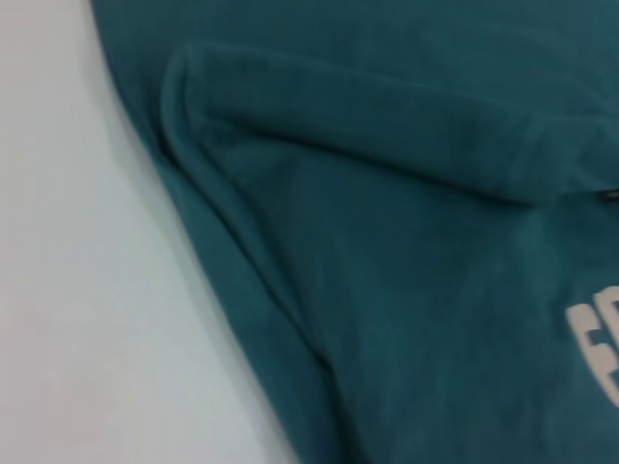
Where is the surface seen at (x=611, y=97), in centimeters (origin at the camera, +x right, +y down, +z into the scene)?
(18.7, -8.3, 40.2)

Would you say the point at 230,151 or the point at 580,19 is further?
the point at 580,19

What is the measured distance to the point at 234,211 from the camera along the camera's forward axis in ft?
0.88

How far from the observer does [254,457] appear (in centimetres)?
22.4

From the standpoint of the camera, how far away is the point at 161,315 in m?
0.24

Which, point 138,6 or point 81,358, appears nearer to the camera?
point 81,358

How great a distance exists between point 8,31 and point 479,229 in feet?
0.75

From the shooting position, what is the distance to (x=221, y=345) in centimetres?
24.0

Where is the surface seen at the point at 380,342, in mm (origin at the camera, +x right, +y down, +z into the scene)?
(28, 44, 257)

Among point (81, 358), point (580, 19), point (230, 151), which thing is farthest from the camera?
point (580, 19)

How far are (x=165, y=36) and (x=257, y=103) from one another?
57 millimetres

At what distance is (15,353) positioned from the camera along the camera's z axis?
0.21m

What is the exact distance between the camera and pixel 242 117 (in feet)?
0.95

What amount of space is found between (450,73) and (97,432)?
0.26m

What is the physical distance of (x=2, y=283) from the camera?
0.22 m

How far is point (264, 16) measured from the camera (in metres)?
0.33

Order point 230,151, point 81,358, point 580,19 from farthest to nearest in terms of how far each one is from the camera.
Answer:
1. point 580,19
2. point 230,151
3. point 81,358

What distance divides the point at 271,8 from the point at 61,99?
0.411ft

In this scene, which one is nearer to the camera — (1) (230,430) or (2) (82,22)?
(1) (230,430)

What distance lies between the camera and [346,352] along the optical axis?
0.25 metres

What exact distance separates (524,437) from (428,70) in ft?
0.65

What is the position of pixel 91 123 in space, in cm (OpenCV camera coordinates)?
(-9.1, -4.5, 26.7)

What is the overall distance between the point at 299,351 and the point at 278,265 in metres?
0.04
